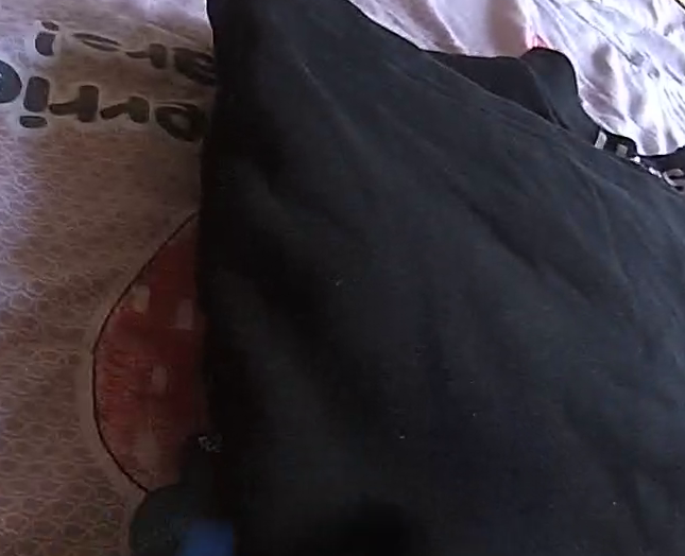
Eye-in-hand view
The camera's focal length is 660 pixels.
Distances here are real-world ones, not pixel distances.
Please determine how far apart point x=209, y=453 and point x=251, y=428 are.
0.028 meters
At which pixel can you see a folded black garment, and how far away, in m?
x=486, y=329, 0.160 meters
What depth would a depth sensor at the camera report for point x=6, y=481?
0.115 meters
